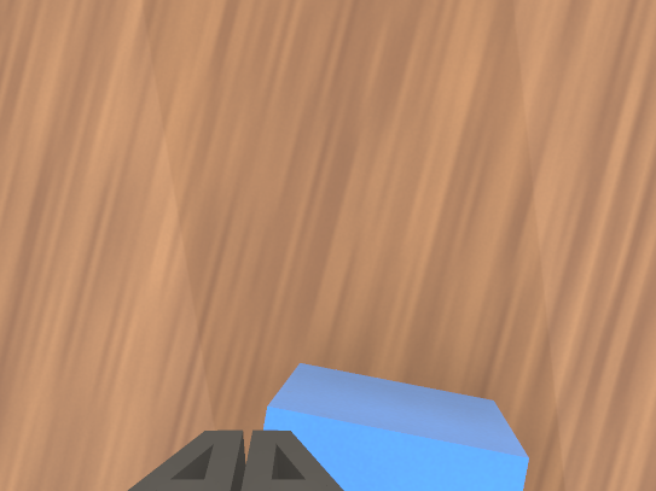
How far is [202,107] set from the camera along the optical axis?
168 millimetres

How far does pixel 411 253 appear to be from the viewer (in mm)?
164

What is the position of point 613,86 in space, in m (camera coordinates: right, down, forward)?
(0.061, -0.034, 0.160)

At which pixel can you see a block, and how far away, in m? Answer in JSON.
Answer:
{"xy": [413, 463], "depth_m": 0.121}

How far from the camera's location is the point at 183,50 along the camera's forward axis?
0.168 m

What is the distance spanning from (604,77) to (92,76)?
0.112 m

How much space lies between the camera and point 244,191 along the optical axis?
16.7cm

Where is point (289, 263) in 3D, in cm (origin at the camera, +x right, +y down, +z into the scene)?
(-0.9, 0.4, 16.6)

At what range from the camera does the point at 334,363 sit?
6.52 inches

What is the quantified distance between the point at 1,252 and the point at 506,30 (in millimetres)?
123

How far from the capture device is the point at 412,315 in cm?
16.4

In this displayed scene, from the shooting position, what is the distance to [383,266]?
0.164 metres

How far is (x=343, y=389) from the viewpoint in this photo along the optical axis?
0.483ft
